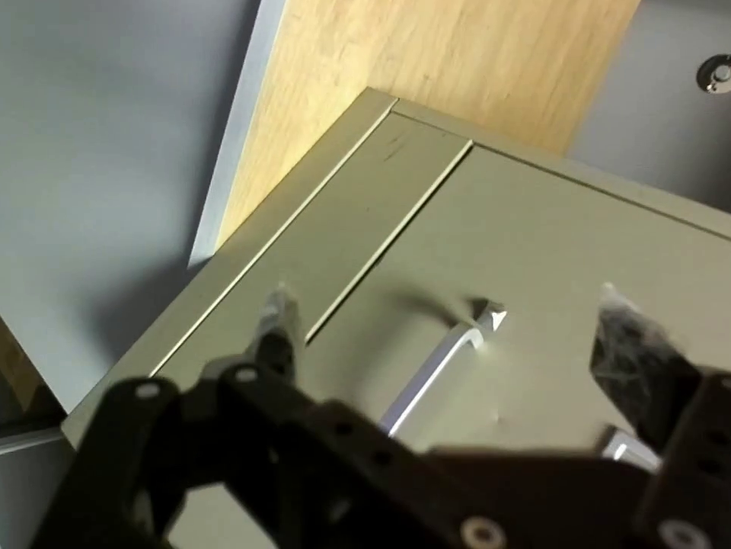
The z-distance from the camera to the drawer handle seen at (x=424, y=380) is 322 millimetres.
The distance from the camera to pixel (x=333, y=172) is 472 millimetres.
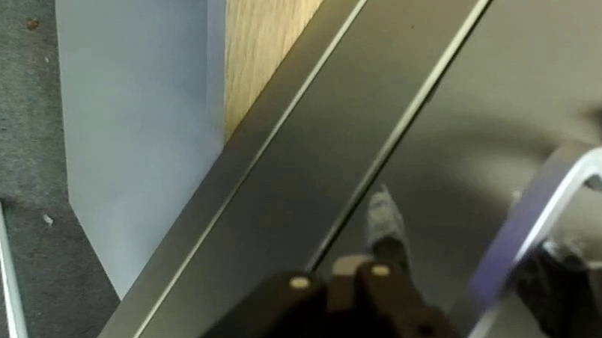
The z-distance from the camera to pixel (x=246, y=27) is 327 millimetres.
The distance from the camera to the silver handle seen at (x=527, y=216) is 147 millimetres.
